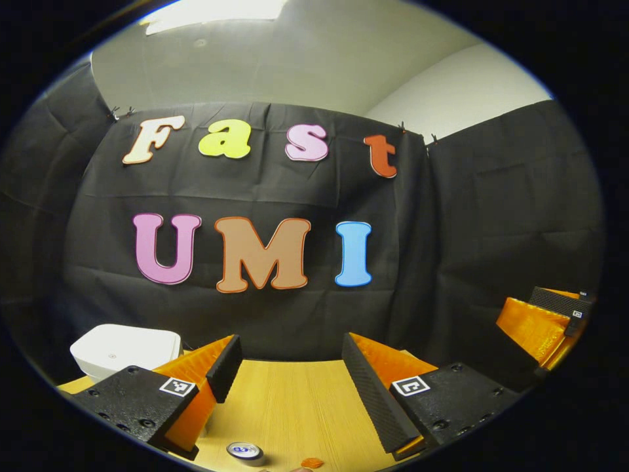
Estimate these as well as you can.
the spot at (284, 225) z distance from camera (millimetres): 726
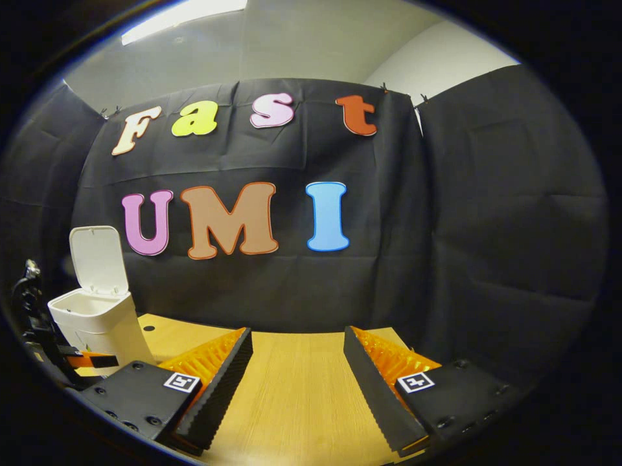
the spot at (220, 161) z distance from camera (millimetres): 729
